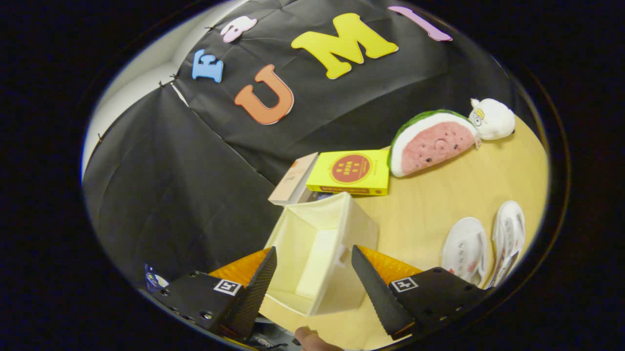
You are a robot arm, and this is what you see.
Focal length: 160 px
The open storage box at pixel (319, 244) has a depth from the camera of 43.7 cm.
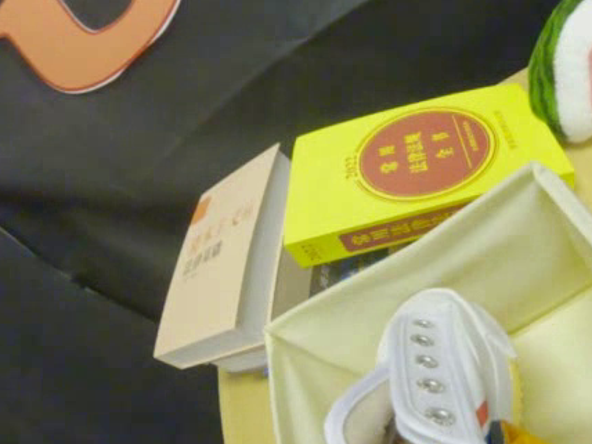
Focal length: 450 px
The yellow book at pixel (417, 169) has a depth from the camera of 38.5 cm.
